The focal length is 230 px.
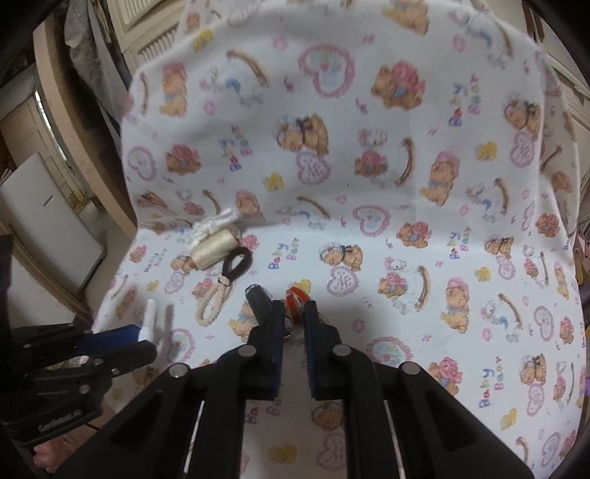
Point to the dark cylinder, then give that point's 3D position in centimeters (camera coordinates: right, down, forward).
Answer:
[257, 299], at (-2.7, 3.8, 16.9)

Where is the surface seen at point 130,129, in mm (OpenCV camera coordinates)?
(-143, -105, 139)

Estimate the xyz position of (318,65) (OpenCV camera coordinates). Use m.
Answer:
(0.015, -0.108, 0.100)

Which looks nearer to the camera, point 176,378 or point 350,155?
point 176,378

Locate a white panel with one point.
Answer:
[48,220]

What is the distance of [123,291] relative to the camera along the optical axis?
0.221 metres

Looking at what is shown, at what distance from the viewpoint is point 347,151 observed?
138 millimetres

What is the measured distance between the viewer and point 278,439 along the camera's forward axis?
0.108 metres

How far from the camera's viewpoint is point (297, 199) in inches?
7.35

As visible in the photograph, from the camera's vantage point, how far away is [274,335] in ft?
0.291

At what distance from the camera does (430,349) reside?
0.414 feet

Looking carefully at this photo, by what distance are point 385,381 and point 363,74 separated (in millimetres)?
152

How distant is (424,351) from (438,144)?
0.467ft

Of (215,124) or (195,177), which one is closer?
(215,124)

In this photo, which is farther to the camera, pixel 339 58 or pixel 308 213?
pixel 308 213

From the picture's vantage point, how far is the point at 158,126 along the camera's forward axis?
13.7 cm

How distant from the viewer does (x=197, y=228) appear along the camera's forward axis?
21.4 centimetres

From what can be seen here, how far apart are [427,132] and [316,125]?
0.074 meters

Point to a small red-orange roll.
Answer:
(295, 299)

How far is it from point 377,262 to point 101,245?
5.058 ft
